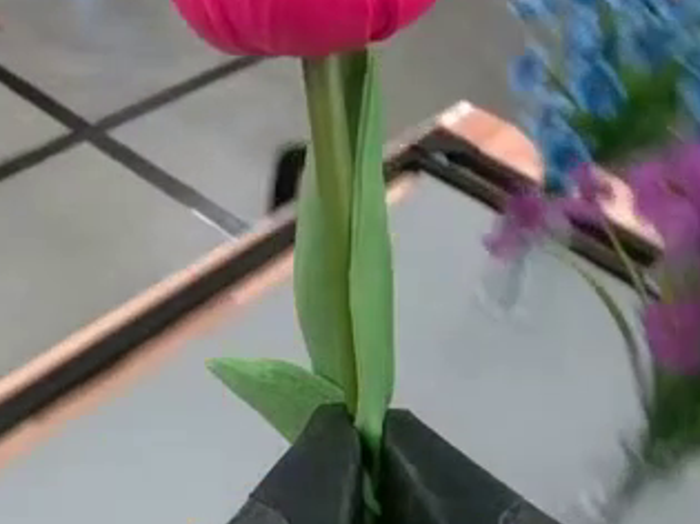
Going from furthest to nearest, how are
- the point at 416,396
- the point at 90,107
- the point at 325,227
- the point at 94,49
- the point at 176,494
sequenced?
the point at 94,49, the point at 90,107, the point at 416,396, the point at 176,494, the point at 325,227

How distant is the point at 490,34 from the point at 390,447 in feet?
11.534

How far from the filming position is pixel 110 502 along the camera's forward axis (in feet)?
1.578

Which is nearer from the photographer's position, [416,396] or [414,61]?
[416,396]

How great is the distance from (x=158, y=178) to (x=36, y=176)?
36.9 cm

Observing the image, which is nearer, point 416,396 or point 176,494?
point 176,494

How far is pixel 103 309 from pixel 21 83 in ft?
3.971

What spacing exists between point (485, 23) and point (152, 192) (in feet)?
6.499

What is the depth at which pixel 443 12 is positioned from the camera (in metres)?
3.511

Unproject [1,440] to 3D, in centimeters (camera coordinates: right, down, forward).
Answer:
(-25.7, 13.1, 50.2)

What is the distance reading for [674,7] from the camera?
18.39 inches

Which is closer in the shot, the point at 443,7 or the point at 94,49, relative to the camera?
the point at 94,49

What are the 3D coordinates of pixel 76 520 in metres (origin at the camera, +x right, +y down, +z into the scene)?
(-0.187, 0.177, 0.467)

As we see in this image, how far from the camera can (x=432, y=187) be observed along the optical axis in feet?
2.685

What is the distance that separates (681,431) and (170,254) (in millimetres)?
1740

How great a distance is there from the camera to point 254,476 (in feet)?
1.691

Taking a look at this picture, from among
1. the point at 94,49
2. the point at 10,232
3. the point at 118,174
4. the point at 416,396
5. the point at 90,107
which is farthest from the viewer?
the point at 94,49

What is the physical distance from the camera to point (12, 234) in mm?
1951

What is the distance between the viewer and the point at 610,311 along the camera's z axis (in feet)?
2.311

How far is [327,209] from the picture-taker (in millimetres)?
107

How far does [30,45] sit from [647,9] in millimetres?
2778

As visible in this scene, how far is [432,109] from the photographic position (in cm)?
281.2

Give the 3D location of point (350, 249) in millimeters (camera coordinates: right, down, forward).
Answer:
(0, -2, 106)
